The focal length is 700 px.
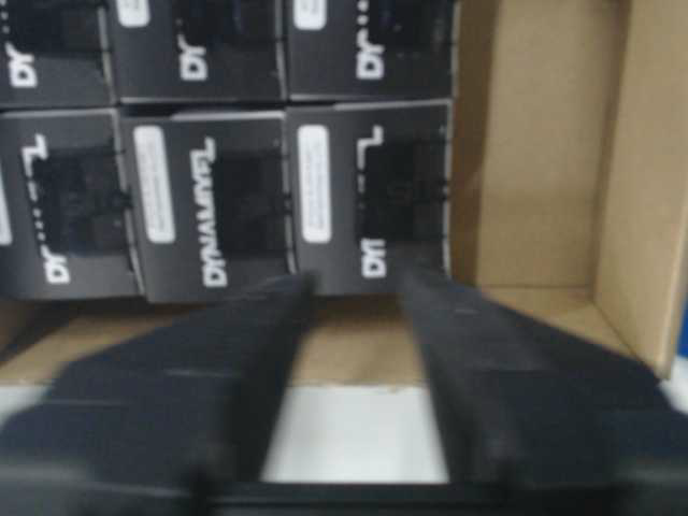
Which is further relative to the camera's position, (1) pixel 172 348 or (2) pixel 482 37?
(2) pixel 482 37

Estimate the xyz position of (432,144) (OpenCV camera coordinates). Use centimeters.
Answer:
(2.7, -3.6, 20.3)

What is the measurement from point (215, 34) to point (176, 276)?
2.93 inches

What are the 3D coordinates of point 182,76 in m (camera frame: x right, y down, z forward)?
(-0.045, -0.055, 0.199)

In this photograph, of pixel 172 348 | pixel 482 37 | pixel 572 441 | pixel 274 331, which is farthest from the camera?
pixel 482 37

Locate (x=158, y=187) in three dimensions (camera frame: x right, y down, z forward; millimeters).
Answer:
(-55, -24, 211)

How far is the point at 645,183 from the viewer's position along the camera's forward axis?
8.41 inches

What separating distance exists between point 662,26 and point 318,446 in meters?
0.202

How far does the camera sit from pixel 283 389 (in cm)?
13.4

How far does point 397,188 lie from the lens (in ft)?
0.683

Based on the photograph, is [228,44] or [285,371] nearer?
[285,371]

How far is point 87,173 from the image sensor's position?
0.210 metres

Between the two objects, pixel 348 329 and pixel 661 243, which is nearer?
pixel 661 243

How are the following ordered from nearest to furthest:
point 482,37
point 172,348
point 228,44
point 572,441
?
point 572,441, point 172,348, point 228,44, point 482,37

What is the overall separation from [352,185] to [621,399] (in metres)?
0.136

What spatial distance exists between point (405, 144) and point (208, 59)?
0.061 meters

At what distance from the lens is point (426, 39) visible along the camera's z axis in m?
0.193

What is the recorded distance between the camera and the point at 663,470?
77mm

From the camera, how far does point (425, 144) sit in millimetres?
203

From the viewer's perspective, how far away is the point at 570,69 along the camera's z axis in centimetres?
24.3

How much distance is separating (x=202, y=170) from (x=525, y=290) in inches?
5.27

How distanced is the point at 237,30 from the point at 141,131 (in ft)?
0.134

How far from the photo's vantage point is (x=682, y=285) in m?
0.192
